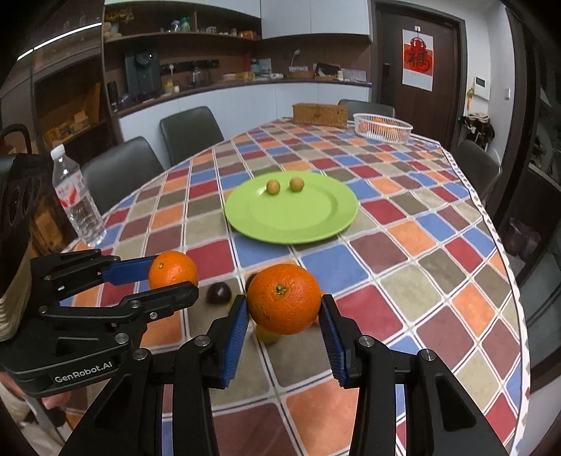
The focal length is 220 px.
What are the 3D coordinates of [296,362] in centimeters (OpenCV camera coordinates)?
(1.2, 11.4, 18.2)

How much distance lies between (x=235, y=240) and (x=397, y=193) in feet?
1.132

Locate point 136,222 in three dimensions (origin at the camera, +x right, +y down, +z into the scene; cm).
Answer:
(-30.7, -4.0, 37.5)

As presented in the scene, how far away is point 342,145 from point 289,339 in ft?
2.118

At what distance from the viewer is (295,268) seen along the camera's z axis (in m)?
0.118

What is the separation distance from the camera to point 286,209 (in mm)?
363

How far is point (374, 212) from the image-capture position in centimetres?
35.6

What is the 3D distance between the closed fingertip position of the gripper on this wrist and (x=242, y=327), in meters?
0.036

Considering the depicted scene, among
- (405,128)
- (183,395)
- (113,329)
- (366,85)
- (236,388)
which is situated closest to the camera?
(183,395)

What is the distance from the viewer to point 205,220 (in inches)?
14.19

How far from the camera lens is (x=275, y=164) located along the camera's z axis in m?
0.531

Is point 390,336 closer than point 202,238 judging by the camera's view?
Yes

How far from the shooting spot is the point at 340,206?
1.141ft

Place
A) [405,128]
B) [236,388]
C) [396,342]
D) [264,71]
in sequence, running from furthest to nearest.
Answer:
[264,71] → [405,128] → [396,342] → [236,388]

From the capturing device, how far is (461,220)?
1.104 feet

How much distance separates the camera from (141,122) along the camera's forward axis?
80.3cm

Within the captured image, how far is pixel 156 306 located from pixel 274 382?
12.8 centimetres

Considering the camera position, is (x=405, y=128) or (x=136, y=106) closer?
(x=405, y=128)

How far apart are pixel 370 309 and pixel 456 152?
2313 millimetres

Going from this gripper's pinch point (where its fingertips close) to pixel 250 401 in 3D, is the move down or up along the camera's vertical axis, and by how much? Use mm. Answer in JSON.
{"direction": "down", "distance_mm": 106}

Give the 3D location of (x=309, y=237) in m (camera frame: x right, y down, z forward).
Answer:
(0.033, -0.006, 0.283)

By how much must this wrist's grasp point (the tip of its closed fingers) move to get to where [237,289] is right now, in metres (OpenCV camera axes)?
(-0.057, 0.020, 0.121)

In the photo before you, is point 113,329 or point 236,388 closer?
point 113,329

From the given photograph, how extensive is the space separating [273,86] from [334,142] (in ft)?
5.199

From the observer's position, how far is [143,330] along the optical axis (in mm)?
88

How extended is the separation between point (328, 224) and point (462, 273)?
22.7 centimetres

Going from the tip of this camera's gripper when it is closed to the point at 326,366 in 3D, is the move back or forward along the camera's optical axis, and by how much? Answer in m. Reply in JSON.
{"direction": "forward", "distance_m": 0.048}
